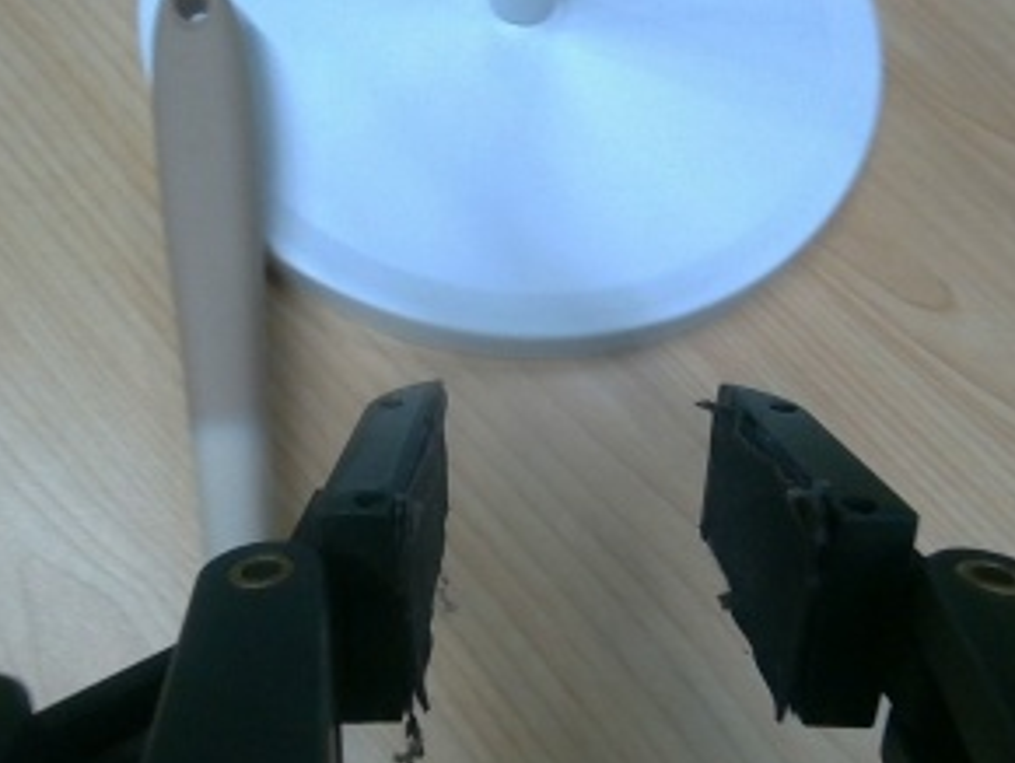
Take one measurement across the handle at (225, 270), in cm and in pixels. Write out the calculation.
Real size ≈ 2.0 cm
Edges: (172, 276), (262, 266)
Size in the image = sqrt((262 - 172)^2 + (276 - 266)^2) = 91 px
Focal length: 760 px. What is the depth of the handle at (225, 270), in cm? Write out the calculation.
Depth = focal length * real size / size in the image = 760 * 2.0 / 91 = 16.7 cm
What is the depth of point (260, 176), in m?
0.19
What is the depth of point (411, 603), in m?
0.08
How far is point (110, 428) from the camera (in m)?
0.18
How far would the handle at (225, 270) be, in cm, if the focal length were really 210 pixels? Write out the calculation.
Depth = focal length * real size / size in the image = 210 * 2.0 / 91 = 4.6 cm
